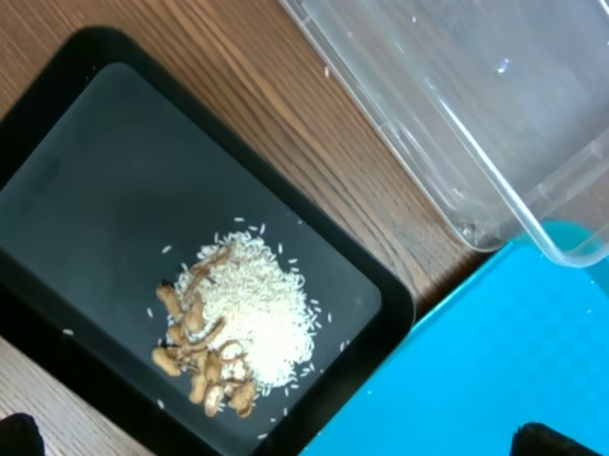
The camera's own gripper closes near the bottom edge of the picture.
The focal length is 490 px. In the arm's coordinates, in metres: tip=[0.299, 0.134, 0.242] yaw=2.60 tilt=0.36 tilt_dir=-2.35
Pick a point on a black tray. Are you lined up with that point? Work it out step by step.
Black tray: pixel (111, 174)
Where the gripper would land: (245, 281)
Gap right in the image ≈ -0.090 m
Gap up in the image ≈ 0.070 m
Image right, in the arm's axes = (cos(yaw), sin(yaw)) = (cos(2.60), sin(2.60)) = (-0.857, 0.516)
Image up, in the arm's axes = (-sin(yaw), cos(yaw)) = (-0.516, -0.857)
Move = gap right * image right + gap up * image up = -0.090 * (-0.857, 0.516) + 0.070 * (-0.516, -0.857) = (0.041, -0.106) m
Target = tip + move = (0.299, 0.134) + (0.041, -0.106) = (0.340, 0.028) m
Distance to move = sqrt(0.041^2 + (-0.106)^2) = 0.114 m
Lined up (within 0.02 m)? 0.114 >= 0.02, so no
